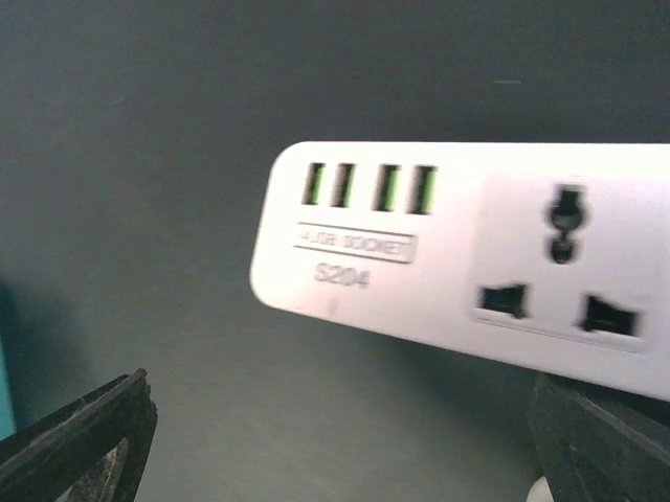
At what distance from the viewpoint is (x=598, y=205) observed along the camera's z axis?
3.00 inches

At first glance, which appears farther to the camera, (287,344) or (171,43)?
(171,43)

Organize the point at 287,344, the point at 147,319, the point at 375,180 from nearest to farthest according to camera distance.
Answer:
the point at 375,180, the point at 287,344, the point at 147,319

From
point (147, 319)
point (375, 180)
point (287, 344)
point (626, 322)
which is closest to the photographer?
point (626, 322)

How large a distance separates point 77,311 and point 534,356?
203mm

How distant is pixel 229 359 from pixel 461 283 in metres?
0.10

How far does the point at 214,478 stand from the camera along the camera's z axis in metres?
0.15

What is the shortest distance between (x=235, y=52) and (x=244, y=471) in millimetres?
169

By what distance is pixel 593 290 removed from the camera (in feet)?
0.25

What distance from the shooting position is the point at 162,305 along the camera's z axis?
0.569ft

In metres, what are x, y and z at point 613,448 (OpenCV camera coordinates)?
(0.047, 0.032, 0.068)

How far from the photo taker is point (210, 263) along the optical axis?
0.17m

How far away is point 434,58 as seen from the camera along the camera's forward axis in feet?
0.45

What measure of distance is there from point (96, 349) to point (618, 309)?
0.20 m

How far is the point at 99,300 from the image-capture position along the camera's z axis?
19.2 cm

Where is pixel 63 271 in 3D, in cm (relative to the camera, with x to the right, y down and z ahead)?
(-13.9, 0.9, 20.9)

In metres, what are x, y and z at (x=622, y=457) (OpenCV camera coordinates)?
(0.047, 0.033, 0.066)

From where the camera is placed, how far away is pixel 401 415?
0.12 metres

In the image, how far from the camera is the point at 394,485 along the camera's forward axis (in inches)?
4.77

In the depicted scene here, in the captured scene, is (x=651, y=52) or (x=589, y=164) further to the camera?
(x=651, y=52)

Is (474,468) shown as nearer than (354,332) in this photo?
Yes

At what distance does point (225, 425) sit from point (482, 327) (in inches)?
4.28

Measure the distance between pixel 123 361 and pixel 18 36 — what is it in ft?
0.80
